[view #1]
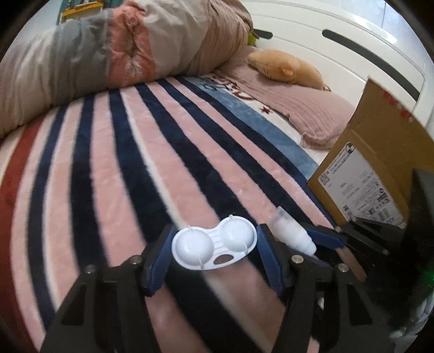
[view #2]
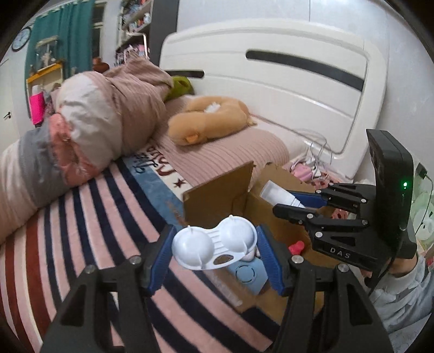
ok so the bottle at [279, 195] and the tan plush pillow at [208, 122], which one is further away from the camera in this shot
tan plush pillow
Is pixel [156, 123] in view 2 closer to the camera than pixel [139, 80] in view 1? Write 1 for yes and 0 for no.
0
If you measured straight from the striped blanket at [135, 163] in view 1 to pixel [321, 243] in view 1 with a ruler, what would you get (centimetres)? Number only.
22.1
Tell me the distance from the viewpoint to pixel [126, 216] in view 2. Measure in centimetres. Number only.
37.5
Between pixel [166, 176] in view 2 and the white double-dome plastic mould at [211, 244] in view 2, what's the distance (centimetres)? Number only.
43.0
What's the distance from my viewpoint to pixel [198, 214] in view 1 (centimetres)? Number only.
15.2
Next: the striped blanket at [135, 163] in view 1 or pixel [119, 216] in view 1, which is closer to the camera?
pixel [119, 216] in view 1
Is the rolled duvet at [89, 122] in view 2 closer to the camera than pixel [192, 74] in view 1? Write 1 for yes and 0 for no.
1
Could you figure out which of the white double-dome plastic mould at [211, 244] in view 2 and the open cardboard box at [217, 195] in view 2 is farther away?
open cardboard box
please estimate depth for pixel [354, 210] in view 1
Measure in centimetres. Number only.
15.2
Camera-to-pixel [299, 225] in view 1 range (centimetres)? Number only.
13.8
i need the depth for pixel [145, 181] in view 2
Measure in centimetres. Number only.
48.5
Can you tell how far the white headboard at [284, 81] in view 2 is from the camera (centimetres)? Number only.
54.2
